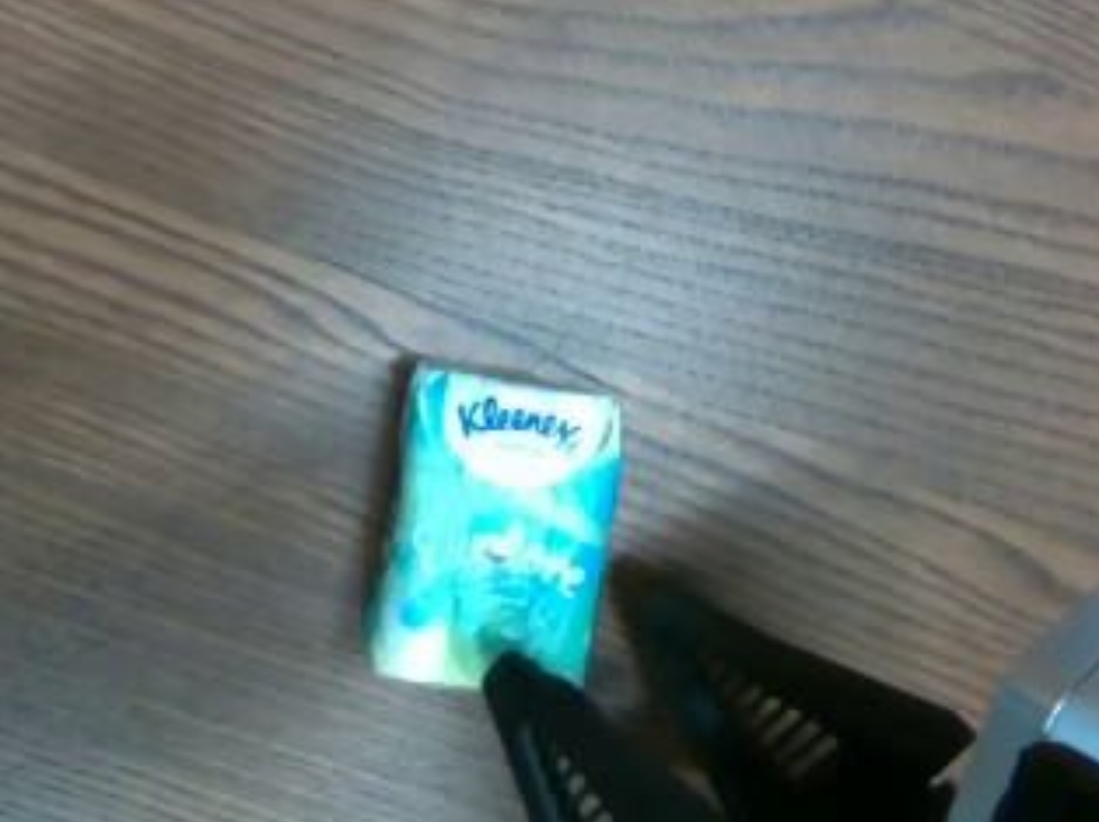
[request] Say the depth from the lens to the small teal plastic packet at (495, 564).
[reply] Its depth is about 26.9 cm.
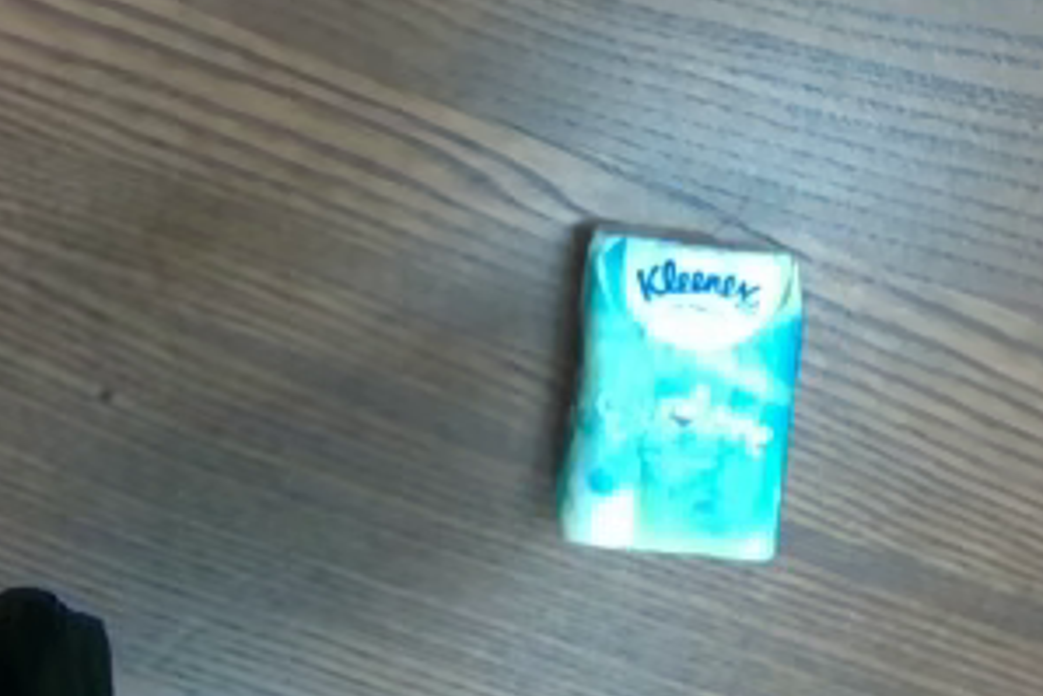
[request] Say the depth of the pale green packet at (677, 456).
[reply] Its depth is about 26.9 cm.
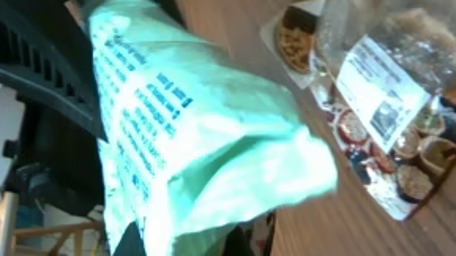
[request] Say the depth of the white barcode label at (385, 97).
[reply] Its depth is about 25.2 cm.
